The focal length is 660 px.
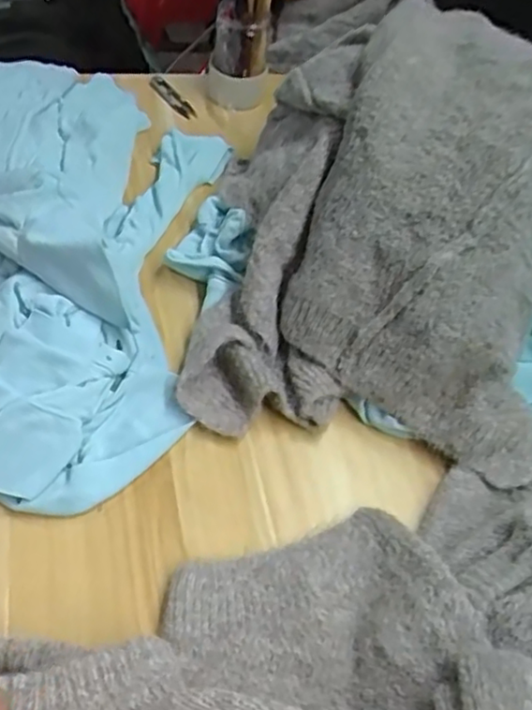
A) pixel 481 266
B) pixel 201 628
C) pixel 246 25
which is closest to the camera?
pixel 201 628

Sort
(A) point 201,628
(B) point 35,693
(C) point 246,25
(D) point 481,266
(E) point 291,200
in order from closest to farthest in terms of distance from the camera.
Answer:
1. (B) point 35,693
2. (A) point 201,628
3. (D) point 481,266
4. (E) point 291,200
5. (C) point 246,25

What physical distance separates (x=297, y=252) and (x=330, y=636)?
1.171 ft

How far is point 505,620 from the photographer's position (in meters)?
0.465

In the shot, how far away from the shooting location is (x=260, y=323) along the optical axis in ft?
2.136

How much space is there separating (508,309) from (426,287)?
0.236 feet

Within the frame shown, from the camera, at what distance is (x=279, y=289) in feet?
2.216

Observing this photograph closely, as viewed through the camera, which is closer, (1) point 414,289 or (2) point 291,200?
(1) point 414,289

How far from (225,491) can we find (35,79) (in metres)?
0.651

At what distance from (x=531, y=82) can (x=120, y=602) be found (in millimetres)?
577

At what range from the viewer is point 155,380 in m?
0.633

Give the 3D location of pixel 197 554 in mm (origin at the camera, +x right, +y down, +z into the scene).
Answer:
(-56, 163, 529)

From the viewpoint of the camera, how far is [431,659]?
0.446 meters

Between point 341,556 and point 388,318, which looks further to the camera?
point 388,318

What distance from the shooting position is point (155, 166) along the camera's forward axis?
870mm

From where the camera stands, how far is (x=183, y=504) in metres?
0.560

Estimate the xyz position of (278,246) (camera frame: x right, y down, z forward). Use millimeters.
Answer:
(12, -106, 668)

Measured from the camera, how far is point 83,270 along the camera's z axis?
61.7 cm

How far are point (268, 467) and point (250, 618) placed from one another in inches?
5.66

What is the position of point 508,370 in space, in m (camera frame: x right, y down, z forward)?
(0.213, 0.015, 0.603)

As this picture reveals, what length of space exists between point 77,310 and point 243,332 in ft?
0.524

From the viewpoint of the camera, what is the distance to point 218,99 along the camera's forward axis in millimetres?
959

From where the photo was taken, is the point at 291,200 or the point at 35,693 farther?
the point at 291,200
